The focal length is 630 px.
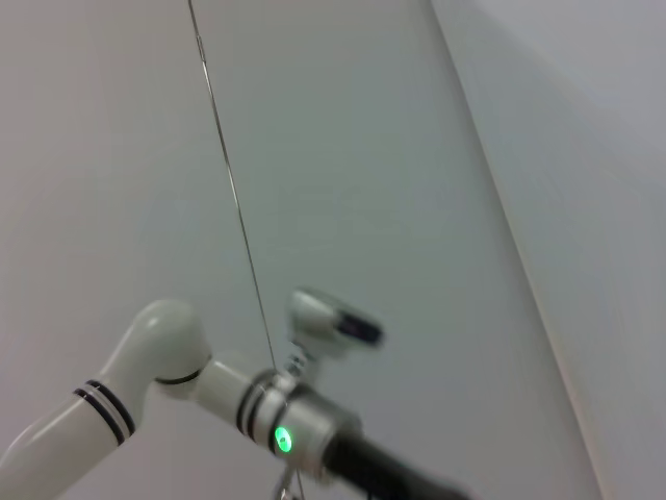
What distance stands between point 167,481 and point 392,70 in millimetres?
644

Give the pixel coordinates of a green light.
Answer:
[280, 438]

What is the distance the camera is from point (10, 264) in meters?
0.776

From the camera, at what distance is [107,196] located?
0.821 metres

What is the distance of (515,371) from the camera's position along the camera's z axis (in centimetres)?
85.1

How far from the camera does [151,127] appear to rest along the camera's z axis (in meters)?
0.858

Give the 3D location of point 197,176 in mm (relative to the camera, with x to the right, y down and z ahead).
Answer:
(-192, -101, 850)

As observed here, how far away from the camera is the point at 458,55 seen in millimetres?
960

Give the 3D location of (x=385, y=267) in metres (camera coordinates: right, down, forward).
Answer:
(0.062, 0.022, 0.861)

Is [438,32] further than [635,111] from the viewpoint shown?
Yes

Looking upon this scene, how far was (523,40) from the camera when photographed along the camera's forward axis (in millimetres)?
822

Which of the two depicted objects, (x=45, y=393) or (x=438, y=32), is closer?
(x=45, y=393)

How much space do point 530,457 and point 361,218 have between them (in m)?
0.384

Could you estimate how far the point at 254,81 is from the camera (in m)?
0.904

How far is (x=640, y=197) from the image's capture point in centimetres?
69.4

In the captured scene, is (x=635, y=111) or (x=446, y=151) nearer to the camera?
(x=635, y=111)

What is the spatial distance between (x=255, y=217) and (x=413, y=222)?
221 mm

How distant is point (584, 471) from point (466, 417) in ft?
0.554
